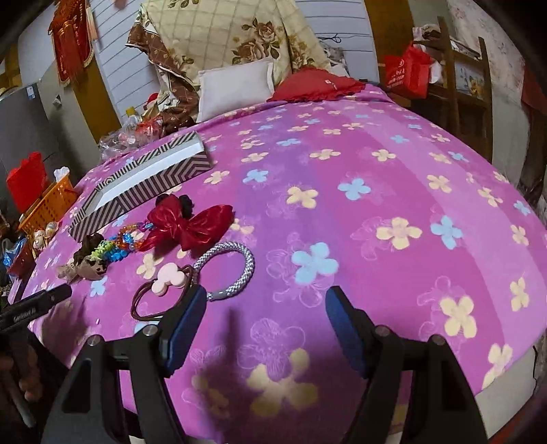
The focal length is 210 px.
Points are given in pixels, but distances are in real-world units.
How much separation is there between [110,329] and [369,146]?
0.421m

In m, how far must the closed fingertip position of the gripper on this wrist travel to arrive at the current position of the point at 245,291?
0.032

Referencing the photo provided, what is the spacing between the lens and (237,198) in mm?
252

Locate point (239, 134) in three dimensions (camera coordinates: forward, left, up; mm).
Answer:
(469, 61, 244)

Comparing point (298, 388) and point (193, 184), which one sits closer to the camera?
point (298, 388)

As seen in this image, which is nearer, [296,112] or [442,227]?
[442,227]

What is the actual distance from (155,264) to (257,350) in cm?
14.8

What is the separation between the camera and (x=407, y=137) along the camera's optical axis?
292 millimetres

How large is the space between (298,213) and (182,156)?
0.367 m

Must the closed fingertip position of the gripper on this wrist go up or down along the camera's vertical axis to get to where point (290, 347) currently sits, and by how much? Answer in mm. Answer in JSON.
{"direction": "down", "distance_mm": 35}

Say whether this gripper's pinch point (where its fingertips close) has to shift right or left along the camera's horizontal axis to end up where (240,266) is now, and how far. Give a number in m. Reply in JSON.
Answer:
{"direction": "left", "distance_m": 0.021}

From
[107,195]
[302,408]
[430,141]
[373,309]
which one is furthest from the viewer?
[107,195]

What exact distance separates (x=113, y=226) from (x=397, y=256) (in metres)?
0.406

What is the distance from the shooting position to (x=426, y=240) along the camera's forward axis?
143 millimetres

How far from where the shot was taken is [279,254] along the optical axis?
0.175 meters

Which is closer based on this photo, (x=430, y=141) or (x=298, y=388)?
(x=298, y=388)

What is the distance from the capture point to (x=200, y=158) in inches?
12.68

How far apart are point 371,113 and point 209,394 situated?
61.2 centimetres

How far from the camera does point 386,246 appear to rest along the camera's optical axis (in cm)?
15.3

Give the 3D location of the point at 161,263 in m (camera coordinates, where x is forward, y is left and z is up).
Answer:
(0.202, 0.109, -0.032)

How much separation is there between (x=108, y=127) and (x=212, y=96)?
0.936m

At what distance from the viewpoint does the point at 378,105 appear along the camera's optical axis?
1.583 ft

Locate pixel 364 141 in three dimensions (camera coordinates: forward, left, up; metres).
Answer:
(0.300, -0.170, 0.155)

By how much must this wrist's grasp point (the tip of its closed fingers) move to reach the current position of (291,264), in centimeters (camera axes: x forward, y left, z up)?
(3.6, -2.1, 1.2)

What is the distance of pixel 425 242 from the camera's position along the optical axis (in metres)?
0.143

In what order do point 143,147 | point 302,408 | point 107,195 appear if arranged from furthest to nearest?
point 143,147
point 107,195
point 302,408

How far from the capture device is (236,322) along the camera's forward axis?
0.138 meters
